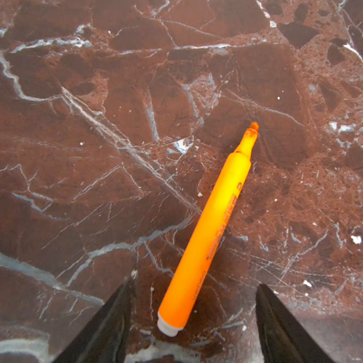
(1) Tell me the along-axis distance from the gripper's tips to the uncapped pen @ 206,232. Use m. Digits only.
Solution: 0.026
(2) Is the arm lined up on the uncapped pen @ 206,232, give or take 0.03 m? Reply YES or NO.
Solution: YES
